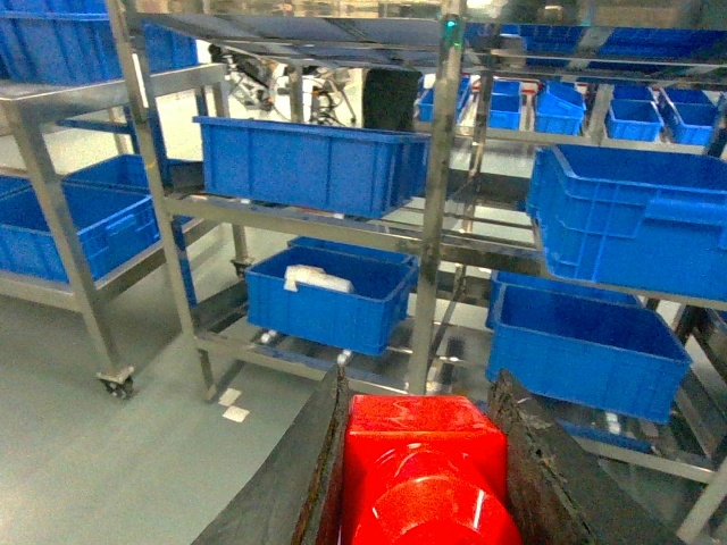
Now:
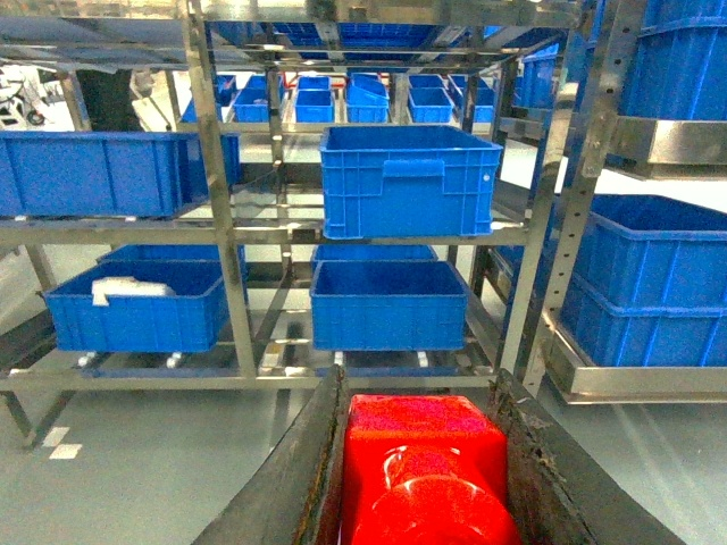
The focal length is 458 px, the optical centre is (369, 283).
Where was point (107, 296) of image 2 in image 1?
[297, 283]
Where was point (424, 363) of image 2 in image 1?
[615, 429]
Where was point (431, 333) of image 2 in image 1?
[629, 395]
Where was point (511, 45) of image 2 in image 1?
out of view
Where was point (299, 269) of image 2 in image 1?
[469, 283]
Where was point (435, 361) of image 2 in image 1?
[626, 427]
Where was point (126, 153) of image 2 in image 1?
[349, 152]
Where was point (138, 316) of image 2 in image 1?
[320, 307]
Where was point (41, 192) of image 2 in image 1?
[266, 180]
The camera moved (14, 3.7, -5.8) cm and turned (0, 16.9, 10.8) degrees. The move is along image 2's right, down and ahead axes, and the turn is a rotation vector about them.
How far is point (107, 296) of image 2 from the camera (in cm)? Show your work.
In image 1: (297, 283)
Lens distortion: small
With the camera's turn undone = (297, 283) rotated by (0, -16.9, -10.8) degrees = (150, 311)
Parallax in x = 150 - 107 = 43 px
Pixels from centre = 150 - 369 = -219 px
Depth = (focal length · move right - pixels from centre · move ahead) / parallax = (458 · 14 - (-219) · (-5.8)) / 43 = (6412 - 1270.2) / 43 = 5141.8 / 43 = 119.6 cm
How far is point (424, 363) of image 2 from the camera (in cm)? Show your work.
In image 1: (615, 429)
Lens distortion: small
With the camera's turn undone = (615, 429) rotated by (0, -16.9, -10.8) degrees = (481, 382)
Parallax in x = 481 - 424 = 57 px
Pixels from centre = 481 - 369 = 112 px
Depth = (focal length · move right - pixels from centre · move ahead) / parallax = (458 · 14 - 112 · (-5.8)) / 57 = (6412 - (-649.6)) / 57 = 7061.6 / 57 = 123.9 cm
